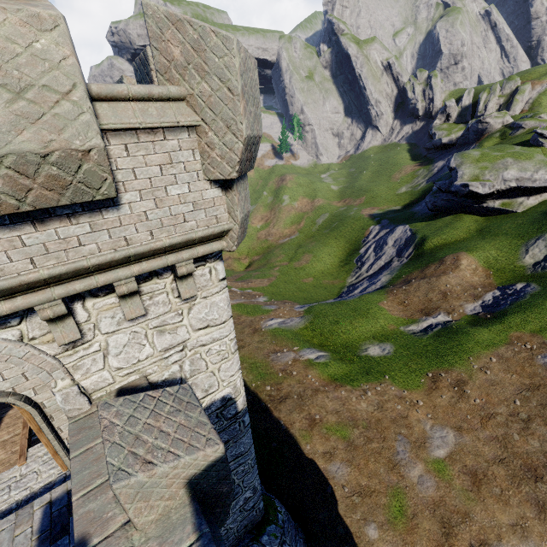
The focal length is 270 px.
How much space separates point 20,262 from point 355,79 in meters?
95.5

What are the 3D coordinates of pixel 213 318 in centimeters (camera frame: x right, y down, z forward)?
(-135, 100, 611)

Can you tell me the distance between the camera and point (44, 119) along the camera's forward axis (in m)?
2.80

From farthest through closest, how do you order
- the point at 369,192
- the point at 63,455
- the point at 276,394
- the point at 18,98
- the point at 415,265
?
the point at 369,192 > the point at 415,265 > the point at 276,394 > the point at 63,455 > the point at 18,98

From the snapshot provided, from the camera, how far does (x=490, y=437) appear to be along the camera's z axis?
1492 centimetres

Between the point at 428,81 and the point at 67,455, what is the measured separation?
93.7m

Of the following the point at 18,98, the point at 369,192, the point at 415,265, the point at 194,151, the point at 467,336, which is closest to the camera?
the point at 18,98

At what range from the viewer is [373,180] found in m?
65.2

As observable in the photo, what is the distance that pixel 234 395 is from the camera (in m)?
7.34

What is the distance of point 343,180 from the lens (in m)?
72.2

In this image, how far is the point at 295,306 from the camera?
109 ft

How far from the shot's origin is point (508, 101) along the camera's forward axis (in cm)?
5384

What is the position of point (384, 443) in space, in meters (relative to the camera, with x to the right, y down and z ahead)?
(6.26, 9.60, 15.47)

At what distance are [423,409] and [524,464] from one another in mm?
4763

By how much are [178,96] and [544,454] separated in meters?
21.0

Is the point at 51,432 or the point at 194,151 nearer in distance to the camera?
the point at 194,151

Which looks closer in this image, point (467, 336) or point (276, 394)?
point (276, 394)

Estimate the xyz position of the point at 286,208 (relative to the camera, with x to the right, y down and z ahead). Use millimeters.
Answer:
(3151, -15554, 65062)

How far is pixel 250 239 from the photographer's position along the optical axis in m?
62.2

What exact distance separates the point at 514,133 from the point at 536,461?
1988 inches

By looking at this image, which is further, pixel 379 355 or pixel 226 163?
pixel 379 355

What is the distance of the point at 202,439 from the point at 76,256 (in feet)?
9.99

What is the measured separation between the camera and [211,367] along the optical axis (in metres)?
6.54
